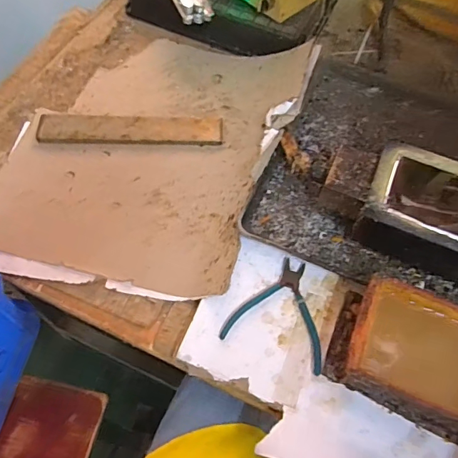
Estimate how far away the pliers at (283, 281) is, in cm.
56.8
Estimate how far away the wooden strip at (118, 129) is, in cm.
72.2
